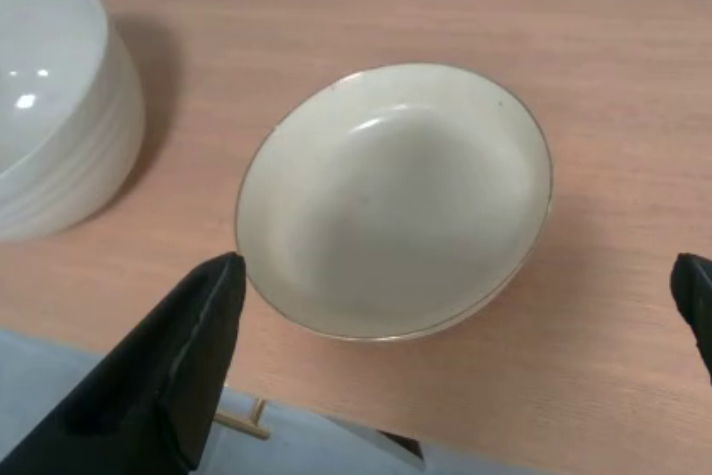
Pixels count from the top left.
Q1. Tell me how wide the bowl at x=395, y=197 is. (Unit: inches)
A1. 5.2 inches

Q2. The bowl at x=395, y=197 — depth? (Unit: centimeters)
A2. 24.1 centimeters

